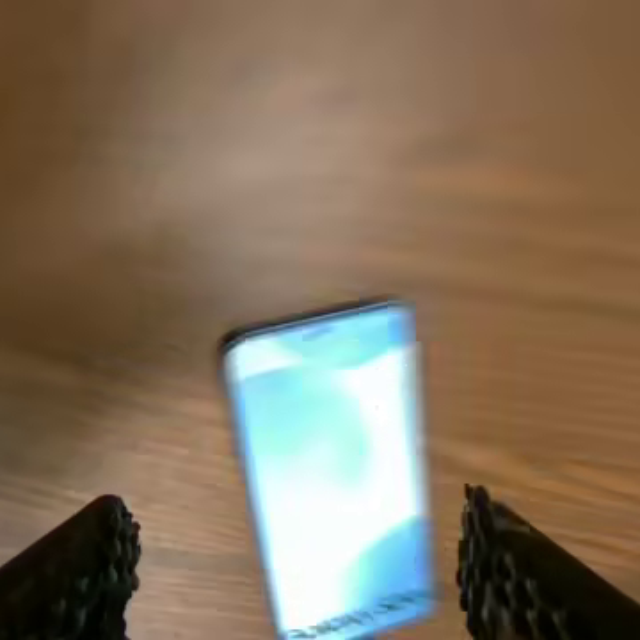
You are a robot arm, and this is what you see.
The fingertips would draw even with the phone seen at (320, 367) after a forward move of 12cm.
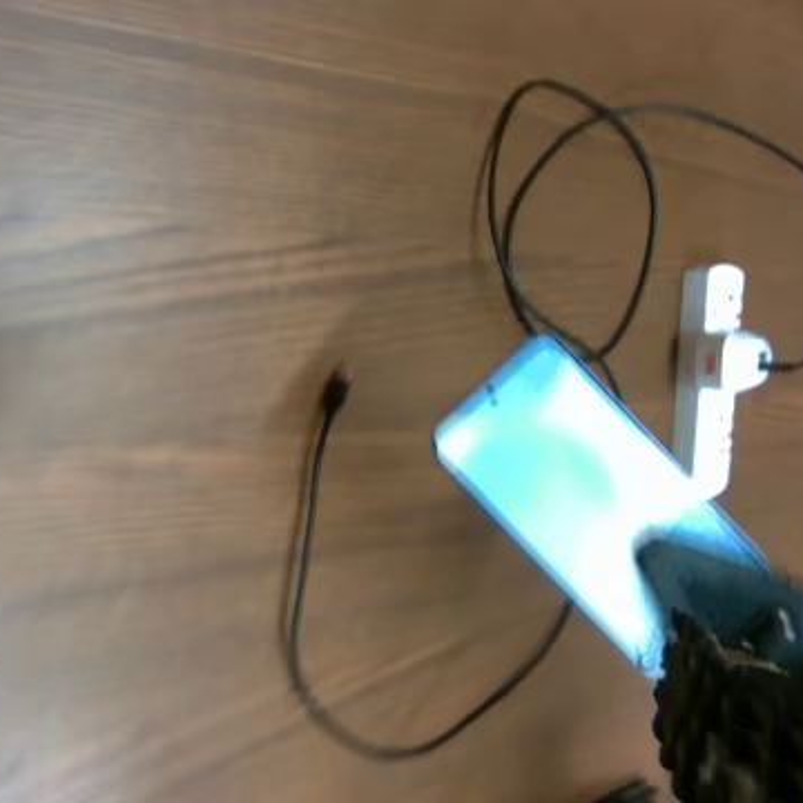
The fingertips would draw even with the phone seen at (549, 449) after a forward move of 21cm.
